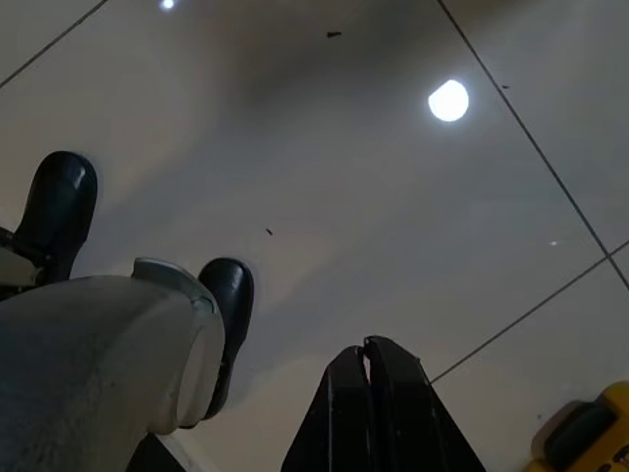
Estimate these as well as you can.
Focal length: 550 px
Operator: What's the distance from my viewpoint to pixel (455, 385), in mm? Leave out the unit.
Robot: 663
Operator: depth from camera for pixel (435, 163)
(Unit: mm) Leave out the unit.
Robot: 635
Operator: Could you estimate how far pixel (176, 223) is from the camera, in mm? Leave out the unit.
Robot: 647
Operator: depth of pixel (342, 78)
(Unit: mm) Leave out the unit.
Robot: 622
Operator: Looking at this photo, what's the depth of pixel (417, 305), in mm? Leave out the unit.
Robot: 654
